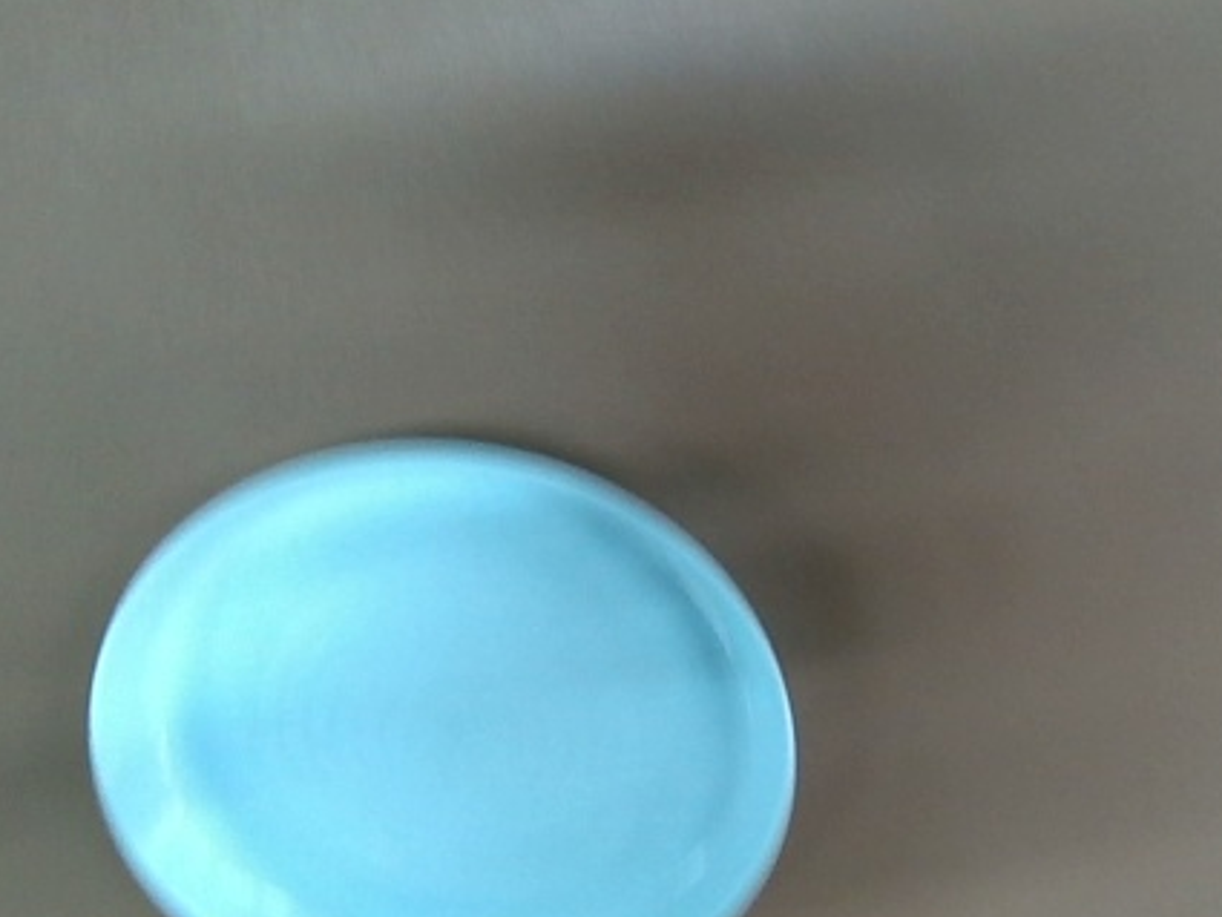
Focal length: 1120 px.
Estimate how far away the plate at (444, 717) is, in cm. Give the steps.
Physical size: about 18.8 cm
Edge pixels: (90, 735), (792, 735)
Size in pixels = 792 - 90 = 702 px
Distance from the camera = focal length * physical size / size in pixels = 1120 * 18.8 / 702 = 30.0 cm
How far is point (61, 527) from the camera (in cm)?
27.8
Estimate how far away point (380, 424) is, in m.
0.274
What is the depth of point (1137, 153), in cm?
26.2
